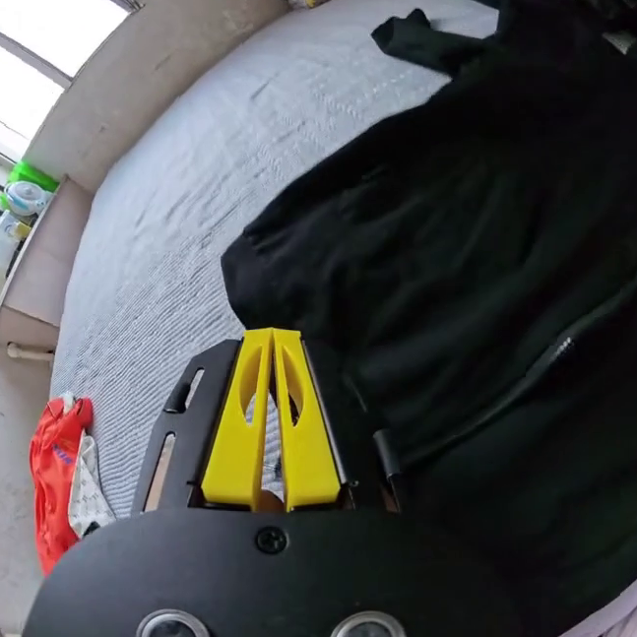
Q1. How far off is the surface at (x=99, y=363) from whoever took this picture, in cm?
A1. 53.6

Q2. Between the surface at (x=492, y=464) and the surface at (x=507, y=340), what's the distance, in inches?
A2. 3.4

